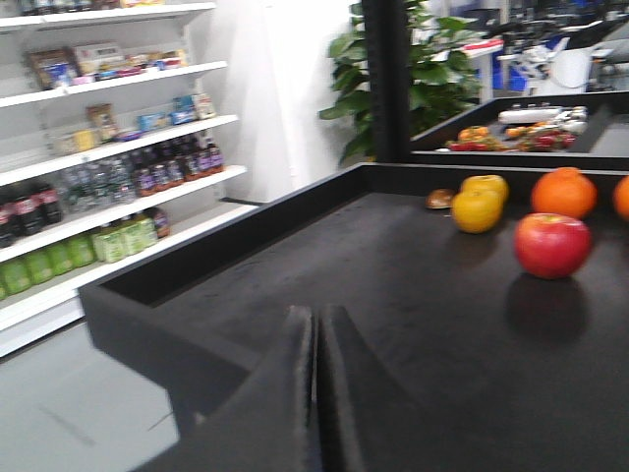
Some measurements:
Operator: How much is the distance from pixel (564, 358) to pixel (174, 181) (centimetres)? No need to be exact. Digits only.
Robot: 241
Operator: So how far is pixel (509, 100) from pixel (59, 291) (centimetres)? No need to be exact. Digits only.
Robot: 207
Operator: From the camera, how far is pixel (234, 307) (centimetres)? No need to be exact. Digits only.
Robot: 75
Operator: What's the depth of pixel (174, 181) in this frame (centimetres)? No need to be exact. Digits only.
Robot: 269
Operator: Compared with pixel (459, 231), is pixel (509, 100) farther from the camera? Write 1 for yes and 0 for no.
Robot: 1
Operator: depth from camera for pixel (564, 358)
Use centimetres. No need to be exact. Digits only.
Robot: 54
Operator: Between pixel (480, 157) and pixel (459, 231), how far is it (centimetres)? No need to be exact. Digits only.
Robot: 31
